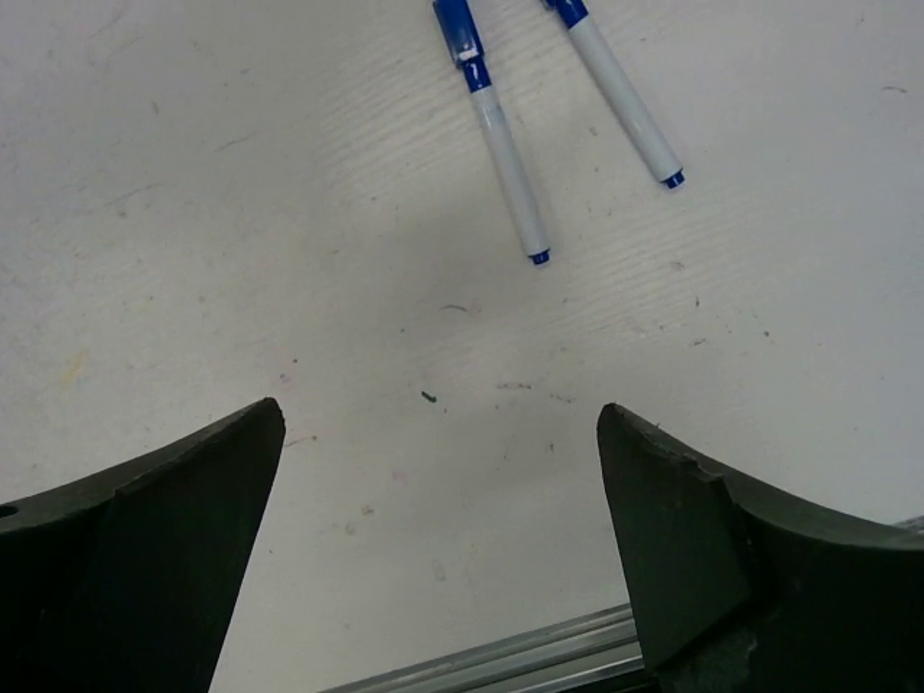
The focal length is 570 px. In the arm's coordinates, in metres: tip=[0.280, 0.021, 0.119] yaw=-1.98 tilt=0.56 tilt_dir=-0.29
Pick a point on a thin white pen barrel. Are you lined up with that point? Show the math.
Thin white pen barrel: at (521, 201)
Going straight down, the gripper lands at: (466, 314)
Error right in the picture: about 0.022 m
Error up in the picture: about 0.049 m
Picture right, in the arm's axes = (cos(yaw), sin(yaw)) = (cos(-1.98), sin(-1.98)) = (-0.398, -0.917)
Picture up, in the arm's axes = (-sin(yaw), cos(yaw)) = (0.917, -0.398)
Move = error right * picture right + error up * picture up = 0.022 * (-0.398, -0.917) + 0.049 * (0.917, -0.398) = (0.036, -0.040) m
New position = tip + move = (0.280, 0.021) + (0.036, -0.040) = (0.316, -0.019) m
Length of the move = sqrt(0.036^2 + (-0.040)^2) = 0.054 m
Lined up (within 0.02 m)? 0.054 >= 0.02, so no
